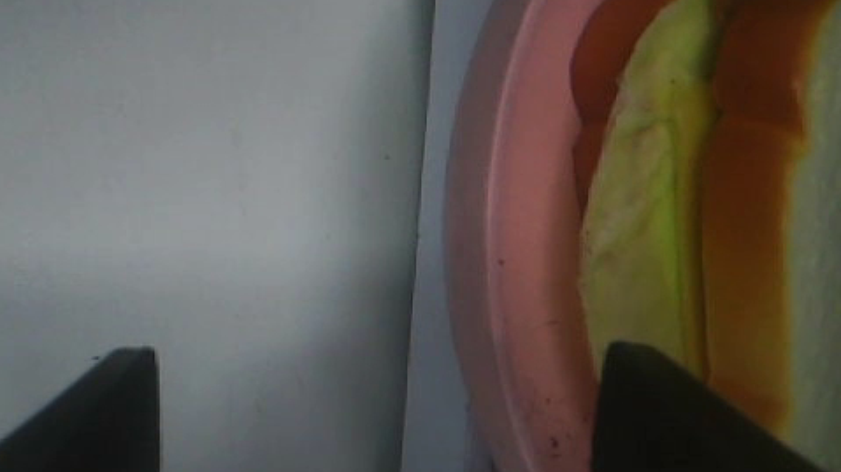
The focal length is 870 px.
remaining TCP advance to the sandwich @ <729, 181>? Round it.
9 centimetres

Relative to the hand, does the sandwich @ <729, 181> fall on the left or right?
Right

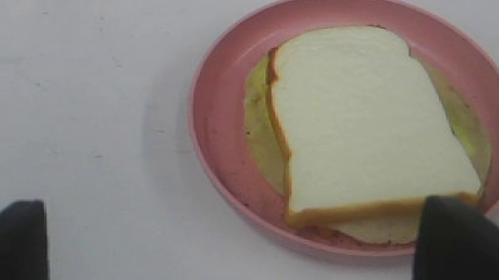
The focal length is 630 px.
remaining TCP advance to the plate @ <219, 131>? Round it.
28 centimetres

Relative to the hand, does the sandwich @ <368, 126> fall on the left or right?
Right

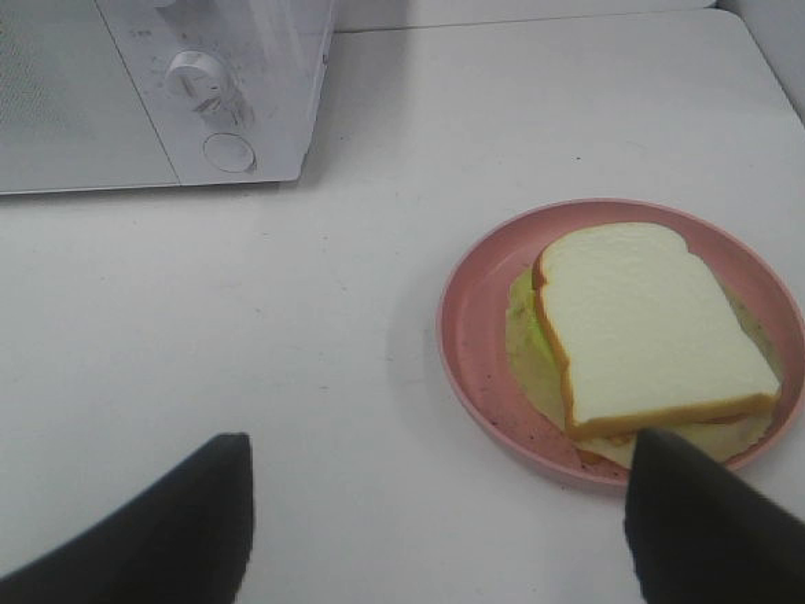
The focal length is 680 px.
remaining TCP advance to the pink plate @ <460, 350>? Round it.
29 centimetres

Relative to the hand, does the pink plate @ <460, 350> fall on the left or right?
Right

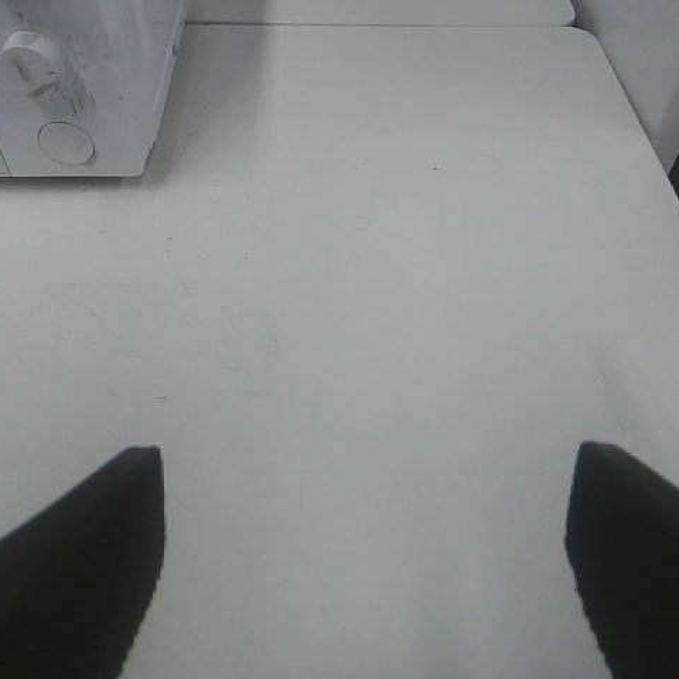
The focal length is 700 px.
remaining TCP advance to the microwave @ <48, 85>? Round it.
36 centimetres

Relative to the hand, does the microwave @ <48, 85> fall on the left or right?
Left

